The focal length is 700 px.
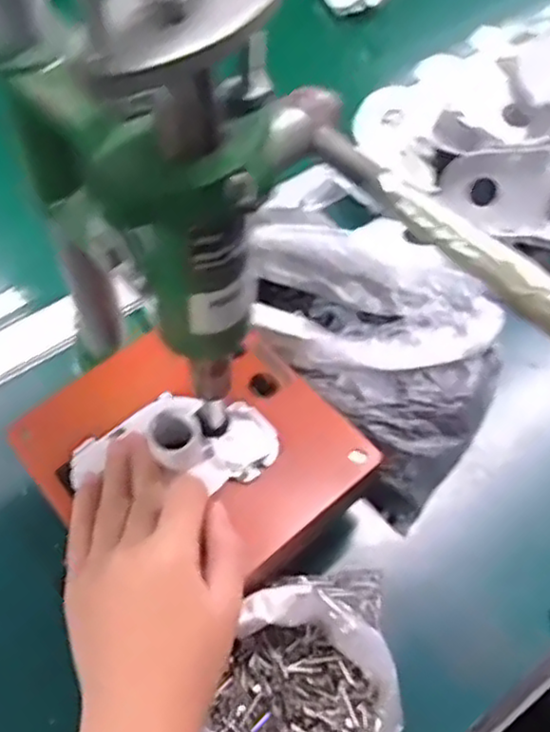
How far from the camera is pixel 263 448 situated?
1.234 feet

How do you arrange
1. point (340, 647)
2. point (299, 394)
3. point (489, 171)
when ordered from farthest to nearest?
1. point (489, 171)
2. point (299, 394)
3. point (340, 647)

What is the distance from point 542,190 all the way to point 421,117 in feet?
0.41

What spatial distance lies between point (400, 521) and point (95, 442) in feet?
0.62

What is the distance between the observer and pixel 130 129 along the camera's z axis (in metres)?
0.22

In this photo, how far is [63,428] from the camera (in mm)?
386

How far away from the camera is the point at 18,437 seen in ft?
1.25

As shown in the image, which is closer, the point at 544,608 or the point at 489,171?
the point at 544,608

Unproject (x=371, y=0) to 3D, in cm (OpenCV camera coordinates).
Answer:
(9.7, -36.8, 69.9)

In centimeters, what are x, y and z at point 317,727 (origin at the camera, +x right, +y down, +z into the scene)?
(2.0, 17.9, 35.4)

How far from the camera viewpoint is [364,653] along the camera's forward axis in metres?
0.36

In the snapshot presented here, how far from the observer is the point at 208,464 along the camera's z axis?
1.224 feet

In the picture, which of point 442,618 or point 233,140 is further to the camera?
point 442,618

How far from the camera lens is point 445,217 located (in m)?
0.28

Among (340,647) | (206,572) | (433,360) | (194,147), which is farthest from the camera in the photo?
(433,360)

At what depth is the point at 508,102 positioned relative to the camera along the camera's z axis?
1.780 ft

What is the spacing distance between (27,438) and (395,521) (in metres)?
0.23

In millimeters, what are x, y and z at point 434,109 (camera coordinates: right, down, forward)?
(132, -213, 583)

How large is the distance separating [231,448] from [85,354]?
0.13 metres

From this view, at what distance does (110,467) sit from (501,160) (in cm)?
36.4

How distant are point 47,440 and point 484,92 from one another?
42.5cm

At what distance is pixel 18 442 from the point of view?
379 millimetres

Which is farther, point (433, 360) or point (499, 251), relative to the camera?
point (433, 360)
